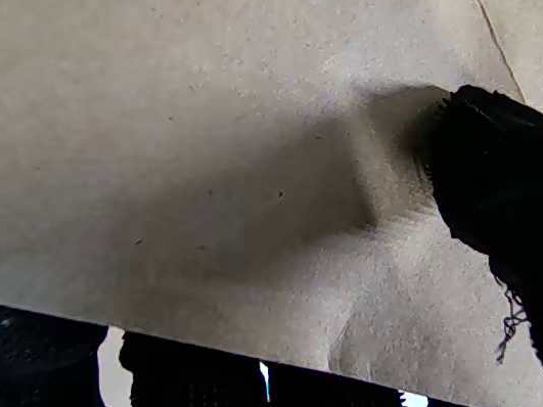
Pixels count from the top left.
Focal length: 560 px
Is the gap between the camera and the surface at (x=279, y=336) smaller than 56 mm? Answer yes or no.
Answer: No.
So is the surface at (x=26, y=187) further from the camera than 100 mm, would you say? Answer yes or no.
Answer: No.
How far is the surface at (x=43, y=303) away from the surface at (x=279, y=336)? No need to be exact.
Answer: Roughly 36 mm.
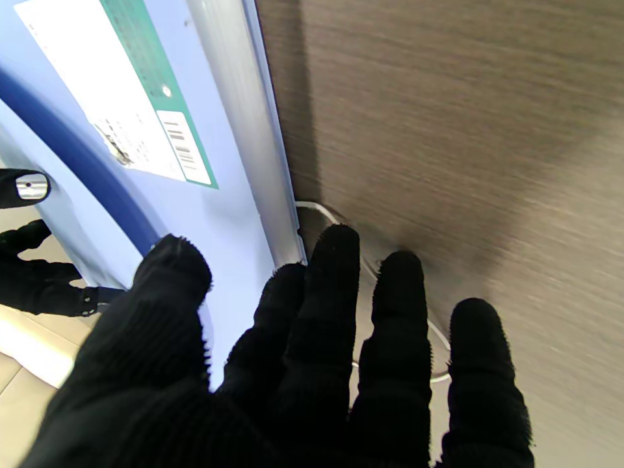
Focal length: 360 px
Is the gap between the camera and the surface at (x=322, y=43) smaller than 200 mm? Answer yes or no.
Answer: Yes.
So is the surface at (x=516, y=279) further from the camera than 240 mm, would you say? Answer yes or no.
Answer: No.
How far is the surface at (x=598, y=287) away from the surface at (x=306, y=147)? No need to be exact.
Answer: Roughly 110 mm.
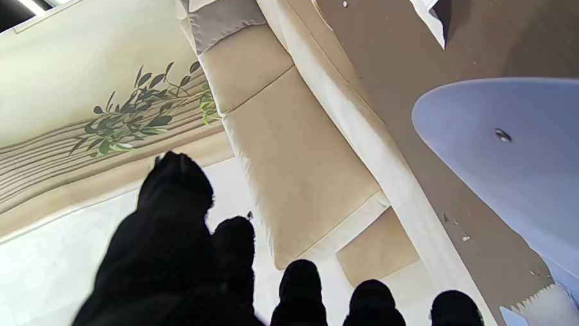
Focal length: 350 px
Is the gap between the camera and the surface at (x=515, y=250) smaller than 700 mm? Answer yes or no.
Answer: Yes.
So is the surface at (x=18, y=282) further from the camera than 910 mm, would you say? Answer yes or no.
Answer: No.
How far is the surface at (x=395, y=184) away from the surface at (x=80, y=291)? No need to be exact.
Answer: Roughly 578 mm.
